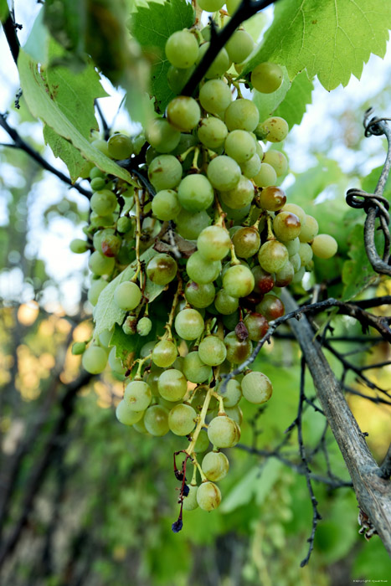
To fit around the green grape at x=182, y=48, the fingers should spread 0.6 inches.
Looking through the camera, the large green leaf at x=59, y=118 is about 9.4 inches away.
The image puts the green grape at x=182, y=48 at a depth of 8.6 inches.
